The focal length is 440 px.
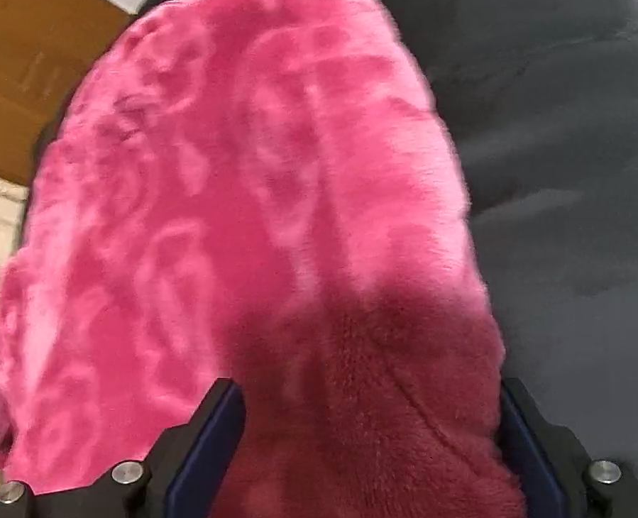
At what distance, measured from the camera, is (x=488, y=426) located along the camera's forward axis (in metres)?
0.093

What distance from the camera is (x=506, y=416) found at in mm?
93

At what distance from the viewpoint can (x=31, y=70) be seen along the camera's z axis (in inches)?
43.37

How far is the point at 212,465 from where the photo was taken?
0.093 meters

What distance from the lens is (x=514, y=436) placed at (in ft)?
0.287

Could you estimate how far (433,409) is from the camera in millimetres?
95

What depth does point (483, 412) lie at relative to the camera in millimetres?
94

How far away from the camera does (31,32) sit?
3.542 feet

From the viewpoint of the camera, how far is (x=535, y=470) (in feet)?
0.249
